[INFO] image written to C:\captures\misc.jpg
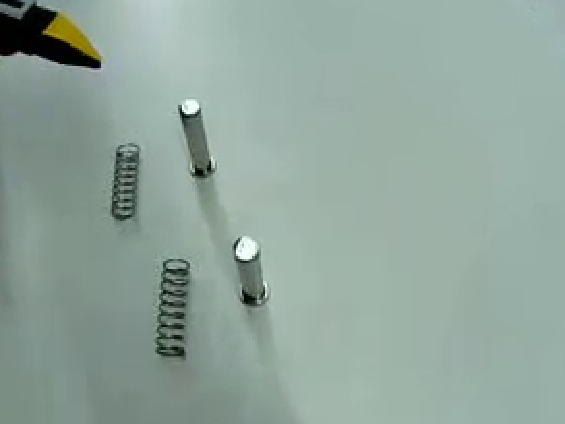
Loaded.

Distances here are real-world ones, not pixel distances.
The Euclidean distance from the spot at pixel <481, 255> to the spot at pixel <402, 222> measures fifty-four millimetres.
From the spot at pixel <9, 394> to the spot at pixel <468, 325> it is two hundred seventy-five millimetres.
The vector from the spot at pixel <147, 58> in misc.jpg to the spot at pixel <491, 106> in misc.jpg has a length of two hundred eighty millimetres.
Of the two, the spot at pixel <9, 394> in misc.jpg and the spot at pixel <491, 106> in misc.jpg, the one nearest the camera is the spot at pixel <9, 394> in misc.jpg.
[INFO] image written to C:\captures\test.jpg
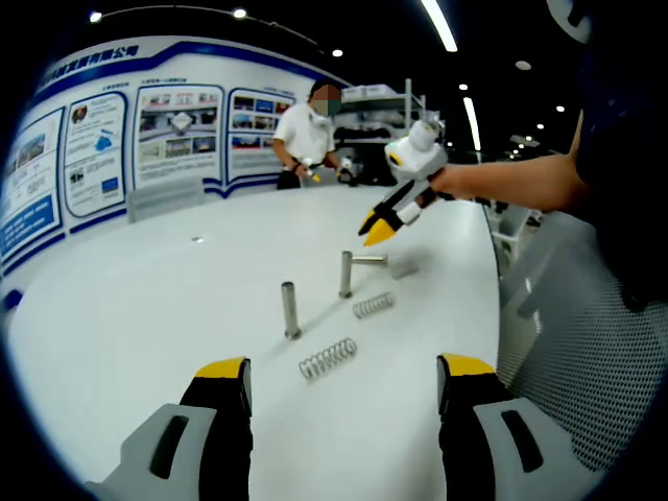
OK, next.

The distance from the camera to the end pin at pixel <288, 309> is one hundred eighty-seven millimetres.
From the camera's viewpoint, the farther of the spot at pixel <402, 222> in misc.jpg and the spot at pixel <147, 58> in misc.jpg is the spot at pixel <147, 58> in misc.jpg.
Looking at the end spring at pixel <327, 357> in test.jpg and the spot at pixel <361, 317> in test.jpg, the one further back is the spot at pixel <361, 317> in test.jpg.
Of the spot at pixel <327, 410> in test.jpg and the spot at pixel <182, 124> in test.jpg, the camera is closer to the spot at pixel <327, 410> in test.jpg.
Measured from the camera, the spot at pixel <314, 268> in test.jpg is three hundred forty-three millimetres away.
